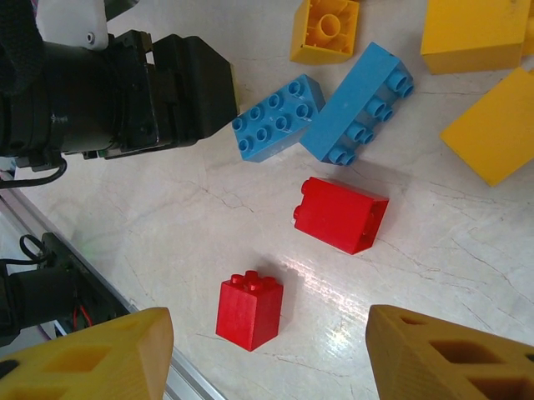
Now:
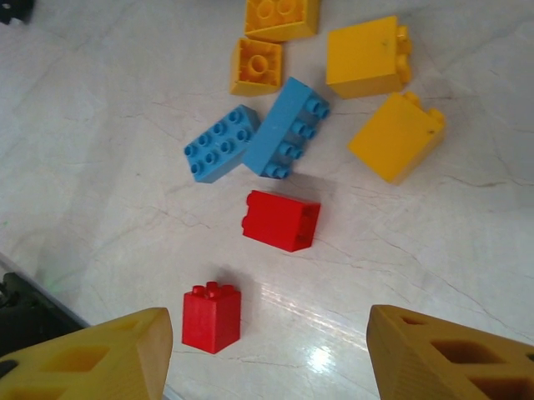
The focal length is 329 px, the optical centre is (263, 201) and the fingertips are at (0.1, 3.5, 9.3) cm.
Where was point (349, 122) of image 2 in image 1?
[436, 103]
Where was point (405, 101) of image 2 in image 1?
[531, 80]
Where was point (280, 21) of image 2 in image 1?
out of view
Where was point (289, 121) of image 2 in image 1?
[365, 98]
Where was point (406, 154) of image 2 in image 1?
[525, 151]
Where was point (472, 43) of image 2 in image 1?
out of view
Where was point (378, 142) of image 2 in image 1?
[485, 133]
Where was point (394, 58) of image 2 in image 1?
[525, 21]
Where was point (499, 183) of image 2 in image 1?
out of view
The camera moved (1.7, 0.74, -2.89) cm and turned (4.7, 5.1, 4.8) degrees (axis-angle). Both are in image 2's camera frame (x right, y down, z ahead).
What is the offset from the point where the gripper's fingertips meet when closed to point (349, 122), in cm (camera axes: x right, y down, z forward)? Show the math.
Match in image 1: (436, 103)
Lens distortion: small
Without the rotation = (436, 103) rotated by (-4.7, -5.1, -4.8) degrees = (390, 123)
Disparity in x = 390 - 349 = 41 px
Pixels from centre = 390 - 263 = 127 px
Depth = (focal length * move right - pixels from centre * move ahead) / disparity = (329 * 1.7 - 127 * (-2.89)) / 41 = (559.3 - (-367.03)) / 41 = 926.33 / 41 = 22.6 cm
Right of the camera = (x - centre x) * depth / focal length = (349 - 263) * 22.6 / 329 = 5.9 cm
Down from the camera = (y - centre y) * depth / focal length = (122 - 201) * 22.6 / 329 = -5.4 cm
From the fingertips = (right, down, depth) - fingertips = (5.9, -5.4, 22.6) - (0.1, 3.5, 9.3) = (5.8, -8.9, 13.3) cm
If I closed now, would that point be between the fingertips? no
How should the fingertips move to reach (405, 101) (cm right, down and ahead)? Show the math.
Match in image 1: (531, 80)
Lens distortion: small
Without the rotation = (531, 80) rotated by (-4.7, -5.1, -4.8) degrees = (470, 98)
Disparity in x = 470 - 405 = 65 px
Pixels from centre = 470 - 263 = 207 px
Depth = (focal length * move right - pixels from centre * move ahead) / disparity = (329 * 1.7 - 207 * (-2.89)) / 65 = (559.3 - (-598.23)) / 65 = 1157.53 / 65 = 17.8 cm
Right of the camera = (x - centre x) * depth / focal length = (405 - 263) * 17.8 / 329 = 7.7 cm
Down from the camera = (y - centre y) * depth / focal length = (101 - 201) * 17.8 / 329 = -5.4 cm
From the fingertips = (right, down, depth) - fingertips = (7.7, -5.4, 17.8) - (0.1, 3.5, 9.3) = (7.6, -8.9, 8.5) cm
If I closed now, would that point be between the fingertips? no
